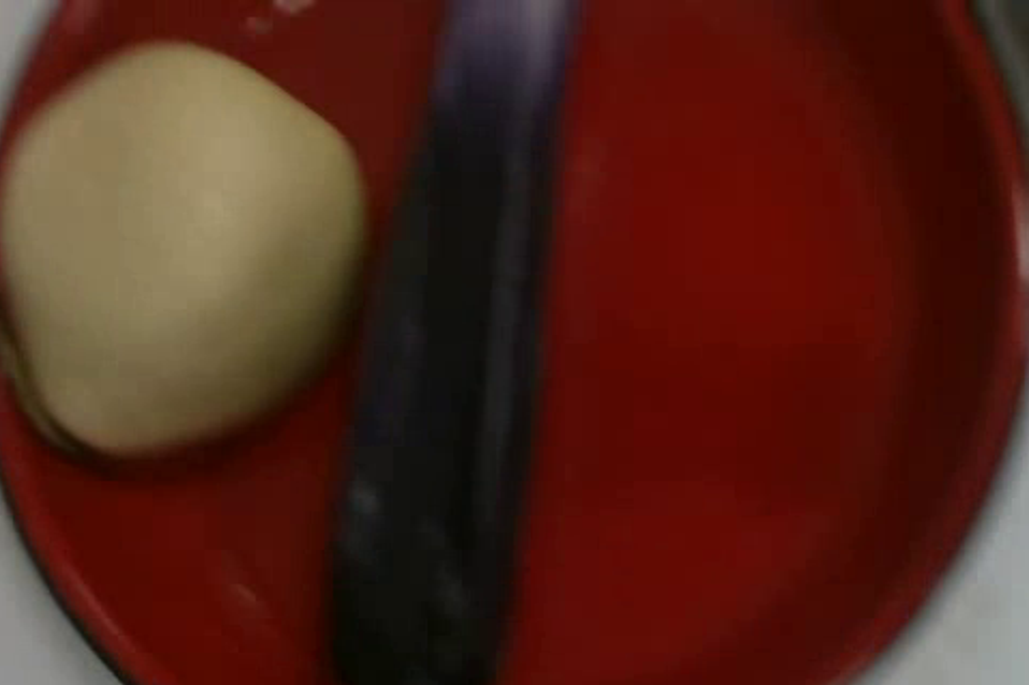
The real width of the potato seen at (183, 209) is roughly 8 centimeters.
